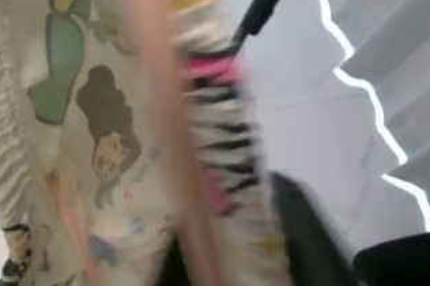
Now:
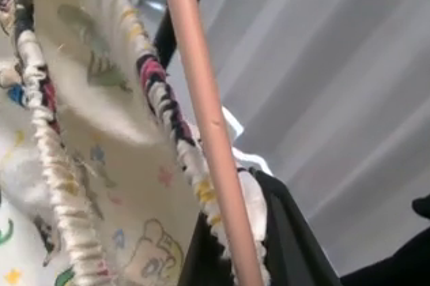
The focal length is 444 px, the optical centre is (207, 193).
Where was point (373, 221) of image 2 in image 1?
out of view
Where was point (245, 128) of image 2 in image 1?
[357, 50]
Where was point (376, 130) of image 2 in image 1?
out of view
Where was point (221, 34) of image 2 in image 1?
out of view
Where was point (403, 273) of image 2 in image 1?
out of view
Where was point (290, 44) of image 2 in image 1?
out of view
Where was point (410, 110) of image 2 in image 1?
out of view
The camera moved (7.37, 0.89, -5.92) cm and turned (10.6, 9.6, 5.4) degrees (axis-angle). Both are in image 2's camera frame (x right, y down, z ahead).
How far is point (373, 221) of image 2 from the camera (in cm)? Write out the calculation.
Same point in image 1: out of view, so can't triangulate
Depth ~ 139.9 cm
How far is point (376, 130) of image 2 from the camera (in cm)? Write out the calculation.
Same point in image 1: out of view, so can't triangulate
Depth ~ 132.3 cm
